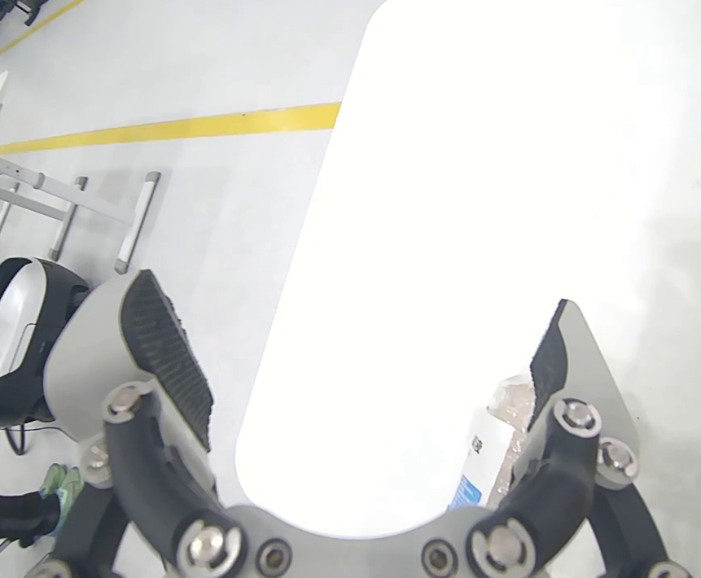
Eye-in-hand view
depth to the spot at pixel (203,28) = 6.2 ft
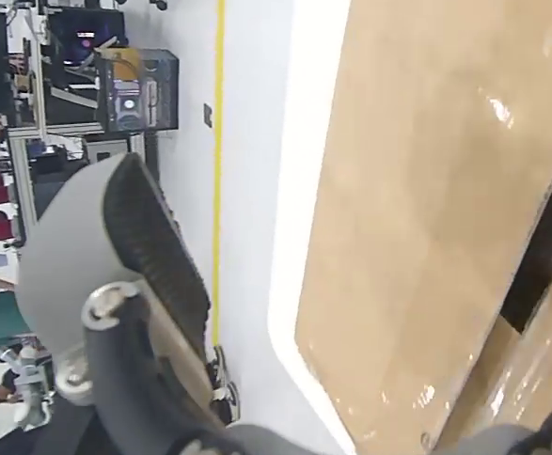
depth to the spot at pixel (381,222) = 0.6 ft
